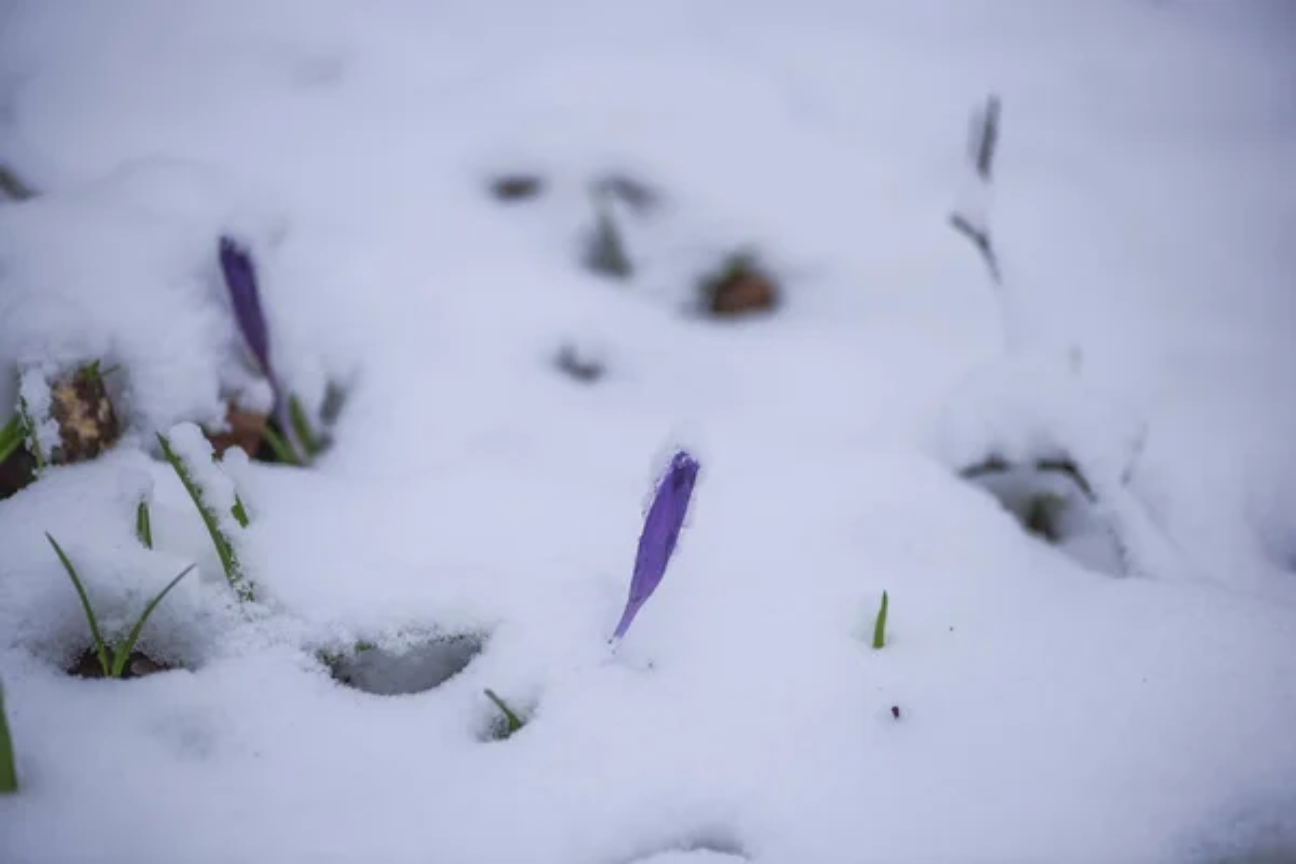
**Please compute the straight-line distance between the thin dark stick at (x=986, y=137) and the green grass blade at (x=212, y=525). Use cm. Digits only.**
25

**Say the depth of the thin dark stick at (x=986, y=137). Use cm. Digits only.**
33

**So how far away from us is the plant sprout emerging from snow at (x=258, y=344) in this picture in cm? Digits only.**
30

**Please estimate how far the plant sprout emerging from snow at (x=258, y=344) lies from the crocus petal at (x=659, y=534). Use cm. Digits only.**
14

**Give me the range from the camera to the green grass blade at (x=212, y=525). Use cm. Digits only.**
24

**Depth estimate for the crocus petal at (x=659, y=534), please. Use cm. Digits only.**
23

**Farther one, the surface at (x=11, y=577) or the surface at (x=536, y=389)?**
surface at (x=536, y=389)

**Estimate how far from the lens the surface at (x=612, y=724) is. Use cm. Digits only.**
23

